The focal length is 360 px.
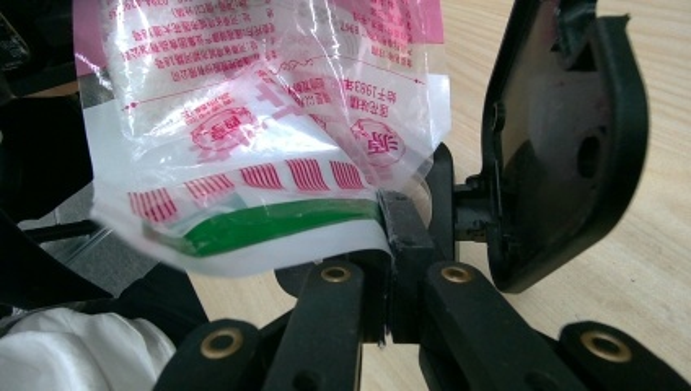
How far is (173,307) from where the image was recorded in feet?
1.103

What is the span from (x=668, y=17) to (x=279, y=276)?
297 mm

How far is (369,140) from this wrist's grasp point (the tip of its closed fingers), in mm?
32

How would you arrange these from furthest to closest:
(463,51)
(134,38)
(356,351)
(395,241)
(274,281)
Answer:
1. (463,51)
2. (274,281)
3. (134,38)
4. (395,241)
5. (356,351)

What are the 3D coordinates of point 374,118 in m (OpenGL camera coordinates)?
(0.011, 0.029, -0.132)

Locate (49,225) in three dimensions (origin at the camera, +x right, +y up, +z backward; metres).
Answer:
(-1.091, -0.113, -1.298)

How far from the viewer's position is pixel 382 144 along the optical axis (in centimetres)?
13.2

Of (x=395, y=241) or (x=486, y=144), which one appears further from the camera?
(x=486, y=144)

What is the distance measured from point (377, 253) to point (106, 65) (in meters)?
0.105

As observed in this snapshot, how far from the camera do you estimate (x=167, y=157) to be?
112 millimetres

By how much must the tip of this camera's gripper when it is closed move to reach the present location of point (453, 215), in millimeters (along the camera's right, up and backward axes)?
(32, -1, -20)

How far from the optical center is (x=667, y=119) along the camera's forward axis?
7.96 inches

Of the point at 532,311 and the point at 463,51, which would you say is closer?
the point at 532,311

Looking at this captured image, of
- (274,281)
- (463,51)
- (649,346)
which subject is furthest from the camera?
(463,51)

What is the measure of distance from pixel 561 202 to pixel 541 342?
1.15 inches

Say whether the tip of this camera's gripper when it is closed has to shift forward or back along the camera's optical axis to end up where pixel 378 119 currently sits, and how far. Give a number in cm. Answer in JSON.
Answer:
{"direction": "forward", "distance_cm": 2.0}

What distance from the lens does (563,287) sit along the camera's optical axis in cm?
18.1

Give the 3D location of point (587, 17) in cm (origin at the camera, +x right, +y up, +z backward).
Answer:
(4.4, 3.3, -6.4)

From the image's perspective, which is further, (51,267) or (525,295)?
(51,267)

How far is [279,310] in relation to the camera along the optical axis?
0.750 ft

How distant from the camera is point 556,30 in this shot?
69 mm

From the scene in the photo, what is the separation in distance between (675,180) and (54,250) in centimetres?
171.7

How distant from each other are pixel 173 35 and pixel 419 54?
0.088m

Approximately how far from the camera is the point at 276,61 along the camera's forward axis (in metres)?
0.127

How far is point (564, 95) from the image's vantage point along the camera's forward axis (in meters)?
0.068

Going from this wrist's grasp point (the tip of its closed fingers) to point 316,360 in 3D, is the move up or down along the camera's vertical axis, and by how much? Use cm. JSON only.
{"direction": "down", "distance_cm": 1.7}
